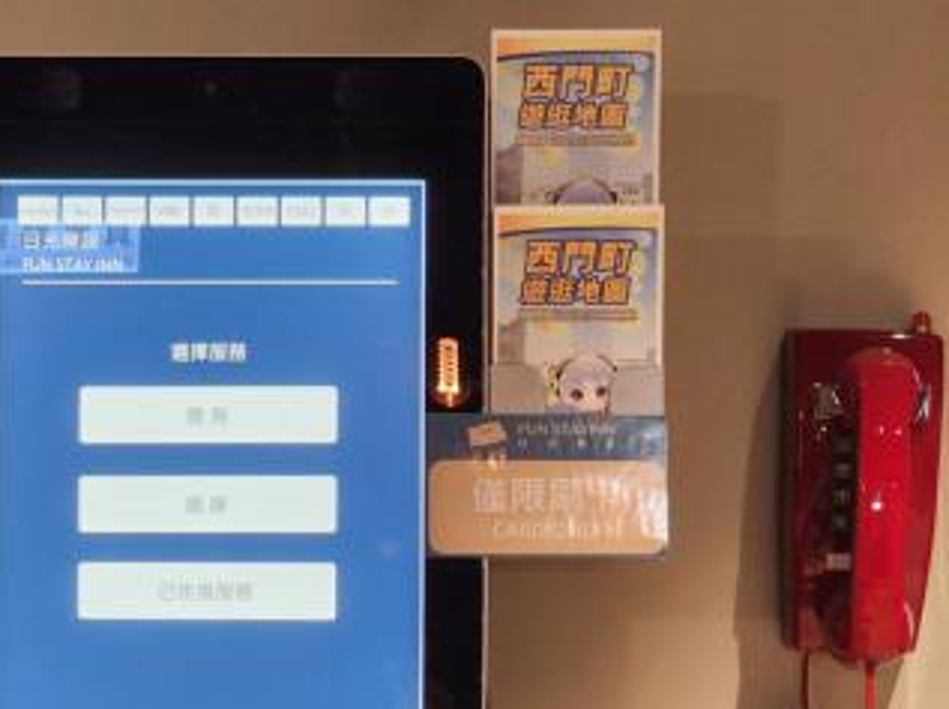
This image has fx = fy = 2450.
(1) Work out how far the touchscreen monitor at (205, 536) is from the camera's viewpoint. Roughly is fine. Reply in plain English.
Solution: The distance between the lens and the touchscreen monitor at (205, 536) is 5 ft.
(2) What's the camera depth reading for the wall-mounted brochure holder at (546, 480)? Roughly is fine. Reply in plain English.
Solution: Looking through the camera, the wall-mounted brochure holder at (546, 480) is about 5 ft away.
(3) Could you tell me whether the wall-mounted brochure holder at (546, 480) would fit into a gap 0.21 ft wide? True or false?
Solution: false
